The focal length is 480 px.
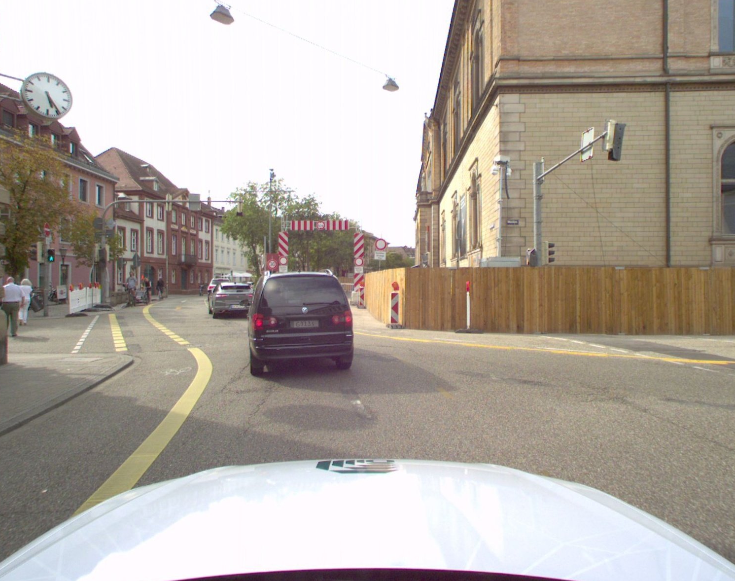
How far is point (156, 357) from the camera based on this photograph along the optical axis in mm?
10276

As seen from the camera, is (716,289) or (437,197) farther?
(437,197)

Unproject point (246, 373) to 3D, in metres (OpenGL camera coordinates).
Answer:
(-2.11, -1.40, -8.22)

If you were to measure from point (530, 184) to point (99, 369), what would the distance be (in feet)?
55.9

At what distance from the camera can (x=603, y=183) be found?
19.7m

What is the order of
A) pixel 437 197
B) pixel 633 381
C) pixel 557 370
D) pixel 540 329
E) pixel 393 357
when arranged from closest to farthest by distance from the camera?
pixel 633 381 < pixel 557 370 < pixel 393 357 < pixel 540 329 < pixel 437 197

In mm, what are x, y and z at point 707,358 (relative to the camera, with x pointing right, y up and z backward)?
(6851, -1350, -10003)

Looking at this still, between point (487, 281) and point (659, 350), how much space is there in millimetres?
5112

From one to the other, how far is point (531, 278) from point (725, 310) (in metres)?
5.76

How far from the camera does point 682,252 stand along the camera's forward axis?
19.8 meters

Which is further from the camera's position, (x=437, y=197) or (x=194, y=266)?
(x=194, y=266)

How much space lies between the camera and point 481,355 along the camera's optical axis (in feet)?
32.8

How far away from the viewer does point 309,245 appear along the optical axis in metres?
55.1

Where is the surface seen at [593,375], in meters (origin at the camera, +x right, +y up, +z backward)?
(3.69, -1.37, -8.05)

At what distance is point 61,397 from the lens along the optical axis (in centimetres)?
637

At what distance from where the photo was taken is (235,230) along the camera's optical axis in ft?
149

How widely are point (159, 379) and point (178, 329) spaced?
7.98m

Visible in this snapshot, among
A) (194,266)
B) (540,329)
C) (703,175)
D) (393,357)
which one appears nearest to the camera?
(393,357)

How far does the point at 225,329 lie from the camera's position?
50.4ft

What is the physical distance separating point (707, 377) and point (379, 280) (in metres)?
12.9

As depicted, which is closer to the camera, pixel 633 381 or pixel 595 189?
pixel 633 381

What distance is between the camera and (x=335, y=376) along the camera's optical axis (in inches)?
307

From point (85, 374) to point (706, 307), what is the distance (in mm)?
16378
